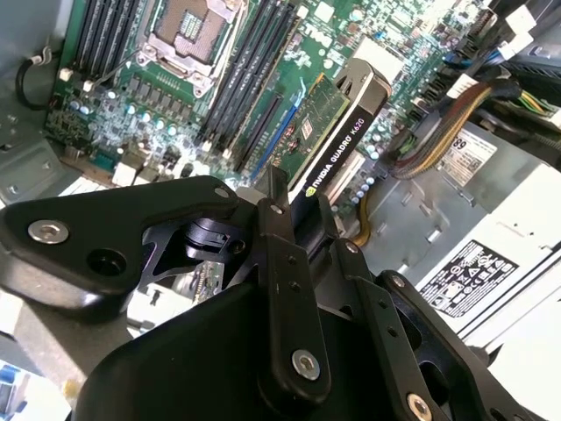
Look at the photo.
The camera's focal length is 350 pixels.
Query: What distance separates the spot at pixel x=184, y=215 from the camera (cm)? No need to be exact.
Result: 9 cm.
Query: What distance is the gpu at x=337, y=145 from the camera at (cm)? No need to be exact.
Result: 13 cm.
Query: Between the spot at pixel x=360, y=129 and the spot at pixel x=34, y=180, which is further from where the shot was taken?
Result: The spot at pixel x=34, y=180.
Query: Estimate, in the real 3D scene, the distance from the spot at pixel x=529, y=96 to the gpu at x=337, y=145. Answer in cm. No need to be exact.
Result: 24 cm.
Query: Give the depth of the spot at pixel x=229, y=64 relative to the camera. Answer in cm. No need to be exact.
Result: 31 cm.
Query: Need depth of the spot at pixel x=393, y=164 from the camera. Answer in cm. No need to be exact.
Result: 30 cm.
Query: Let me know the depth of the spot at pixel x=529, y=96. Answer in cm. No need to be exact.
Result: 27 cm.
